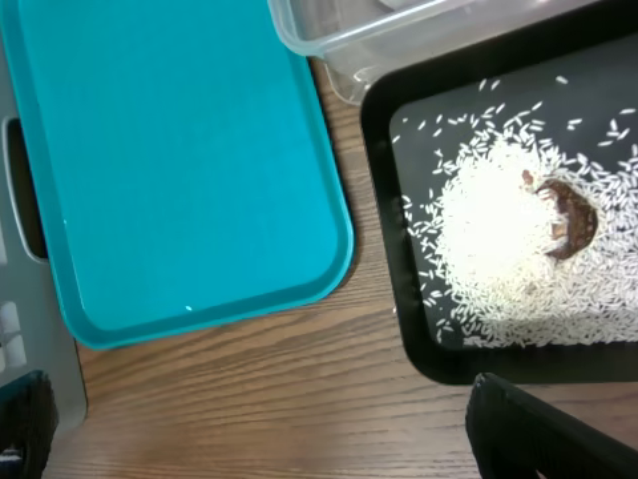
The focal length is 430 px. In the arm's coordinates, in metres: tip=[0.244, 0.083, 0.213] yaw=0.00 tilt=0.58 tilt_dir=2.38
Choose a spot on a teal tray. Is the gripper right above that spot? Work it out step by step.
Teal tray: at (200, 234)
Going straight down, the gripper lands at: (396, 279)
Offset right in the picture: about -0.163 m
Offset up in the picture: about 0.026 m
Picture right, in the arm's axes = (cos(yaw), sin(yaw)) = (cos(0.00), sin(0.00)) = (1.000, 0.000)
Picture up, in the arm's axes = (-sin(yaw), cos(yaw)) = (0.000, 1.000)
Move = offset right * picture right + offset up * picture up = -0.163 * (1.000, 0.000) + 0.026 * (0.000, 1.000) = (-0.163, 0.026) m
Target = tip + move = (0.244, 0.083) + (-0.163, 0.026) = (0.081, 0.109) m
Length of the move = sqrt((-0.163)^2 + 0.026^2) = 0.165 m
Lined up (within 0.02 m)? 0.165 >= 0.02, so no
